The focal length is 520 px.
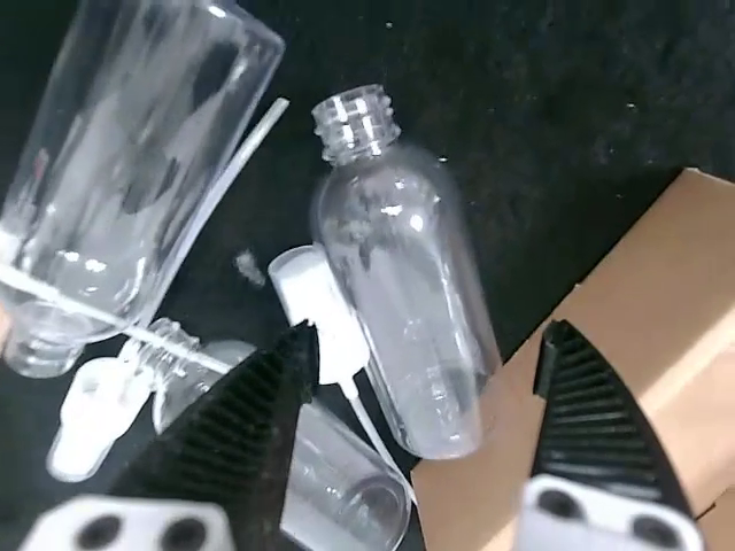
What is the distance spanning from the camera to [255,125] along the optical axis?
14.7 centimetres

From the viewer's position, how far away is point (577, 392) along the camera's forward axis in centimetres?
10.0

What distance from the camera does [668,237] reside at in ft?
0.523

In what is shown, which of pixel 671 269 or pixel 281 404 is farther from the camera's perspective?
pixel 671 269

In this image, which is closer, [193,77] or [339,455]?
[193,77]

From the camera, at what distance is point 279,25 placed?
13.9 centimetres

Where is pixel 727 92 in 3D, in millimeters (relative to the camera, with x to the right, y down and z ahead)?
(115, -55, 163)

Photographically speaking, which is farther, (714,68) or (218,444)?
(714,68)

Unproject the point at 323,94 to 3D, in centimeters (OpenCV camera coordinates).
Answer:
(-1.1, -4.9, 14.8)

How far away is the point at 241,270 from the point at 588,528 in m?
0.124

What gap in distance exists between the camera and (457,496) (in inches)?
7.11

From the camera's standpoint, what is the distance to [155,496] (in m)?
0.081

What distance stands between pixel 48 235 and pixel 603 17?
0.171 metres

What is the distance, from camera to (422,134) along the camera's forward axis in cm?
15.7

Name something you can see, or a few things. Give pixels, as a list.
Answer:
- bottles (402, 311)
- bottle (396, 288)

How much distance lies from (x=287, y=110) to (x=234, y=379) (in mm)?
80

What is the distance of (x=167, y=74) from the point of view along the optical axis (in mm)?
138

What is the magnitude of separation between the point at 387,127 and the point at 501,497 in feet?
0.387
